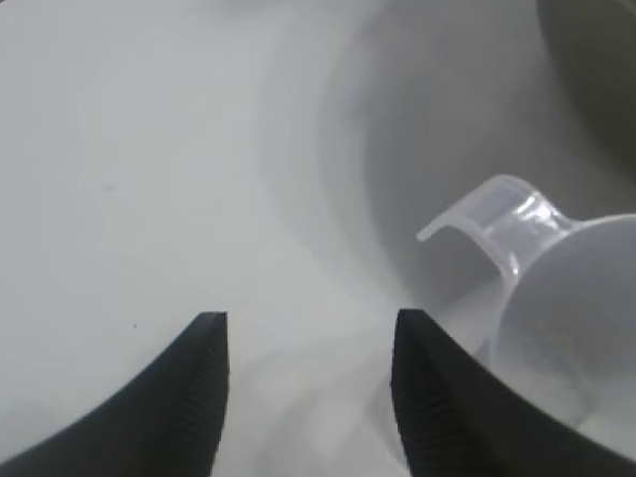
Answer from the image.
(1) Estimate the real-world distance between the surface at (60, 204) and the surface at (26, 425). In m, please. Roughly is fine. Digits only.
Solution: 0.09
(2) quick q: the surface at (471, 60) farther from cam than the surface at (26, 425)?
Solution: yes
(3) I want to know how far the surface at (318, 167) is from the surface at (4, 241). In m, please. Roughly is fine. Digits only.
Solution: 0.13
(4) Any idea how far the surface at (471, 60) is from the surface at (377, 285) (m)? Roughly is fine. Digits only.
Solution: 0.12
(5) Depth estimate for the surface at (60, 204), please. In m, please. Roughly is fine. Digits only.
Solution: 0.24
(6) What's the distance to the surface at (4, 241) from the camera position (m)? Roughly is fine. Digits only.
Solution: 0.24
